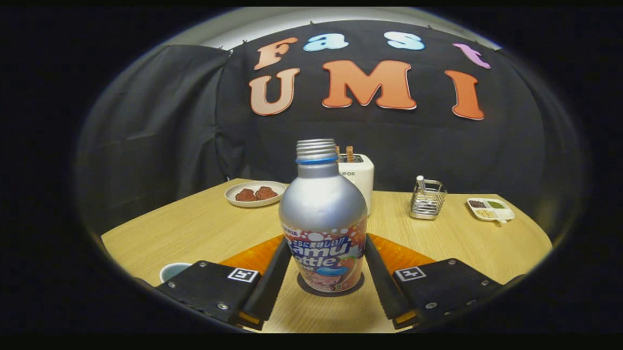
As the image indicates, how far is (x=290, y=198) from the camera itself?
115 mm

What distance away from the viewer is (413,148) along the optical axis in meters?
0.57

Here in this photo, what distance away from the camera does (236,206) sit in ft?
1.71

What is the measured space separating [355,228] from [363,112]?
1.986ft

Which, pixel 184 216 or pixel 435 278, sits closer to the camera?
pixel 435 278

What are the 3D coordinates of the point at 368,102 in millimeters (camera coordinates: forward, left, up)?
(580, -211, 316)

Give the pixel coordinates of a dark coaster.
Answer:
(331, 292)

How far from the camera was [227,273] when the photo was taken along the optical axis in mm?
74

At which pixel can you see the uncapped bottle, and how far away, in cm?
(324, 217), 10.2 cm

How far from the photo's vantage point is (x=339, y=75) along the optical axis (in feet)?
1.90

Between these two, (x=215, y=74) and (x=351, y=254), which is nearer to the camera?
(x=351, y=254)

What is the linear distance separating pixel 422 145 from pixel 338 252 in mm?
627

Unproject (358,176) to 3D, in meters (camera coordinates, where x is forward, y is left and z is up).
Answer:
(0.376, -0.104, -0.005)

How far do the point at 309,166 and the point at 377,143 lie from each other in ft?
1.91

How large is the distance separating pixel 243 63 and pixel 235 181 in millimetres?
718

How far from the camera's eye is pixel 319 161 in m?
0.11

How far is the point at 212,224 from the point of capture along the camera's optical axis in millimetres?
407

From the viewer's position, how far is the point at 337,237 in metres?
0.10

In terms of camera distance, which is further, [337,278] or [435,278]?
[337,278]
